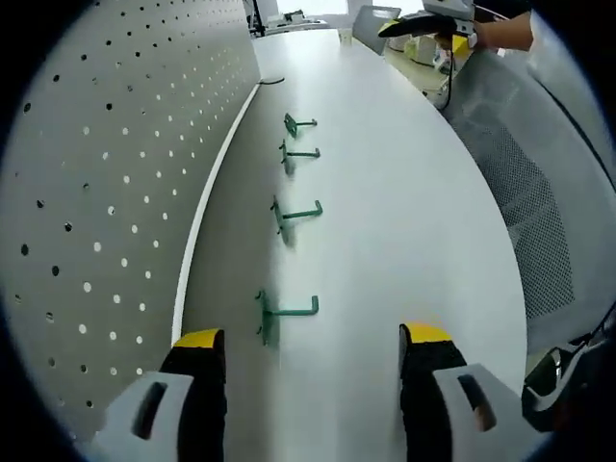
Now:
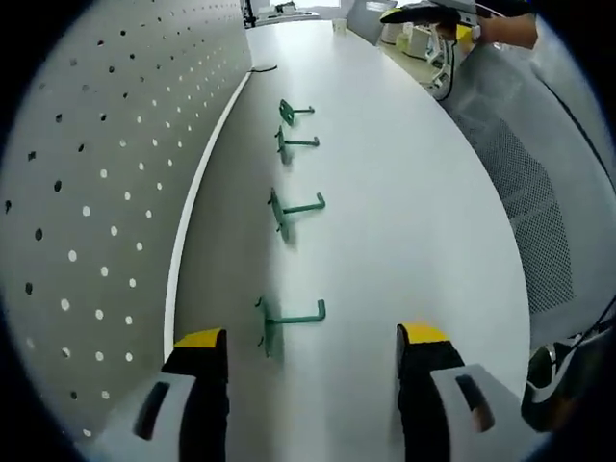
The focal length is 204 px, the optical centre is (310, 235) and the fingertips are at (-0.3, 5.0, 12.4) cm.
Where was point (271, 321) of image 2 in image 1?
[269, 312]
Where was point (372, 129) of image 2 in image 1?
[371, 139]
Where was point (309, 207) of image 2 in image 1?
[307, 213]
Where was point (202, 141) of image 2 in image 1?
[213, 152]
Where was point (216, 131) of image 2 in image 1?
[226, 142]
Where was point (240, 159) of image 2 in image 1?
[247, 169]
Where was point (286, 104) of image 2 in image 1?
[290, 118]
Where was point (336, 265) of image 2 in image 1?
[331, 264]
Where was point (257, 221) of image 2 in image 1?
[261, 226]
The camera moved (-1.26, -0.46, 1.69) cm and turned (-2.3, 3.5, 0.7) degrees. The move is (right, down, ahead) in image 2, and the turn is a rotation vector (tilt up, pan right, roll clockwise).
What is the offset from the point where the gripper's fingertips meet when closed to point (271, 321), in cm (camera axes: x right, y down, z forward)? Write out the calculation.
In image 1: (269, 312)
Lens distortion: small
With the camera's turn undone = (269, 312) rotated by (2.3, -3.5, -0.7) degrees = (257, 304)
Disparity in y = 304 - 321 = -17 px
Pixels from centre = 304 - 235 = 69 px
Depth = (focal length × move down - pixels from centre × move ahead) / disparity = (204 × (-0.46) - 69 × 1.69) / (-17) = (-93.84 - 116.61) / (-17) = -210.45 / (-17) = 12.4 cm
Right of the camera ≈ -2.6 cm
Down from the camera ≈ 5.7 cm
Offset = (right, down, depth) - fingertips = (-2.6, 5.7, 12.4) - (-0.3, 5.0, 12.4) = (-2.3, 0.7, 0.0) cm
If I closed now, would that point be between the fingertips? maybe
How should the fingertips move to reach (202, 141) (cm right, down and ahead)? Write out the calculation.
In image 1: (213, 152)
Lens distortion: too large to triangulate
Depth ≈ 19.1 cm
Right of the camera ≈ -12.3 cm
Down from the camera ≈ -10.6 cm
Offset = (right, down, depth) - fingertips = (-12.3, -10.6, 19.1) - (-0.3, 5.0, 12.4) = (-12.0, -15.6, 6.7) cm
If I closed now, would that point be between the fingertips? no
